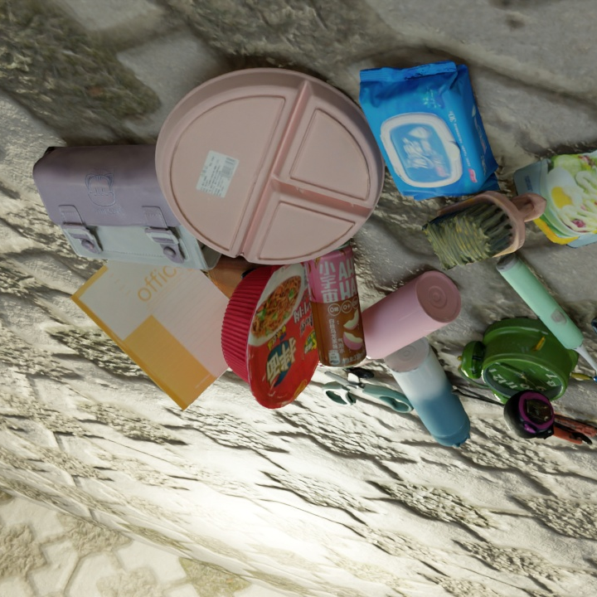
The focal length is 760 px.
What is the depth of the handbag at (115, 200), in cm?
88.2
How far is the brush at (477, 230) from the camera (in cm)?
71.1
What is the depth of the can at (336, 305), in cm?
88.5
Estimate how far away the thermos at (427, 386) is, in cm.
106.1
